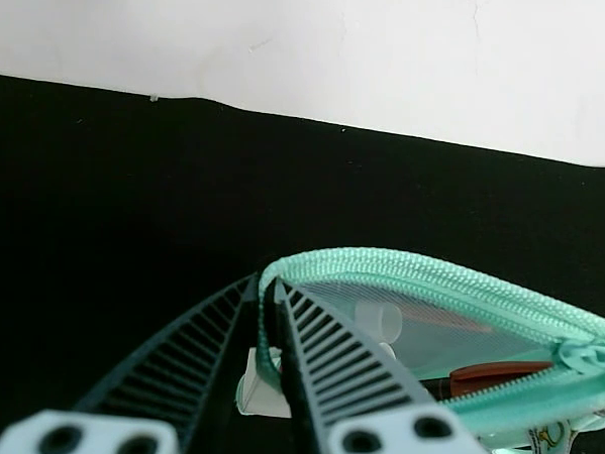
Seen from the camera, which is farther off, the white wall at (386, 51) or pixel (98, 412)?

The white wall at (386, 51)

how far away is the pouch at (446, 294) from the camera in this shot
Roughly is fine.

About 163 millimetres

Of pixel (94, 214) and pixel (512, 123), which has the smaller depth?

Pixel (94, 214)

Which has more distance from the camera: pixel (254, 58) or pixel (2, 225)?

Pixel (254, 58)

Compute the depth of pixel (397, 121) in camera coordinates. Roughly is fine.

About 278 millimetres

